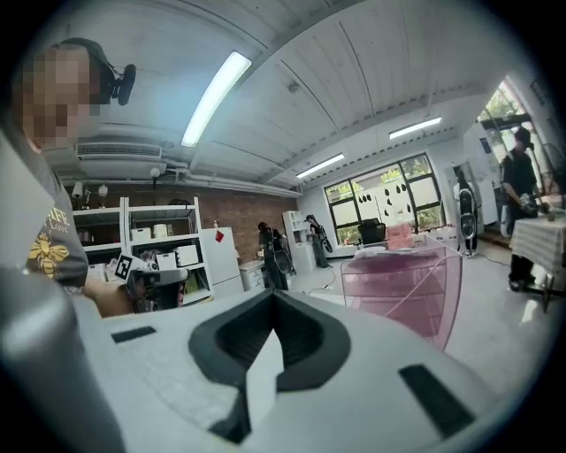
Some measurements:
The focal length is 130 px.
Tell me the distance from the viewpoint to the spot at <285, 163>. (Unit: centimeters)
302.1 centimeters
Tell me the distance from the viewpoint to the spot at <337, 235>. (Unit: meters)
4.475 meters
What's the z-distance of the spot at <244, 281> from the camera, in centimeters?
241.8 centimeters
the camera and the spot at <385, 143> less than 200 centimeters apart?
no
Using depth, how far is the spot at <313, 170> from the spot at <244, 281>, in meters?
2.823 meters
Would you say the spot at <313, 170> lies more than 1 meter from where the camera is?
yes
